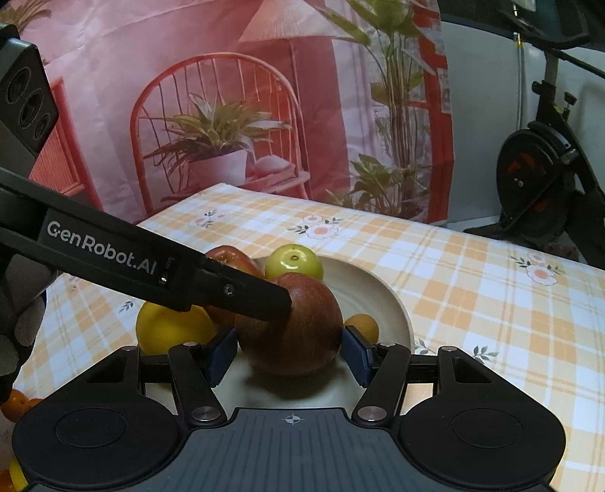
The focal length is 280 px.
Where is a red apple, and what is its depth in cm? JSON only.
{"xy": [299, 346], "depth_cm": 13.0}
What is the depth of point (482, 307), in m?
0.194
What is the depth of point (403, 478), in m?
0.035
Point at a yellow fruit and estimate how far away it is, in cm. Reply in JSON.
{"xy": [162, 328], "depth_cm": 16.8}
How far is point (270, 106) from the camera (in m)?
0.585
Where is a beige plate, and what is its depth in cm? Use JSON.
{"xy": [358, 291], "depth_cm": 21.7}
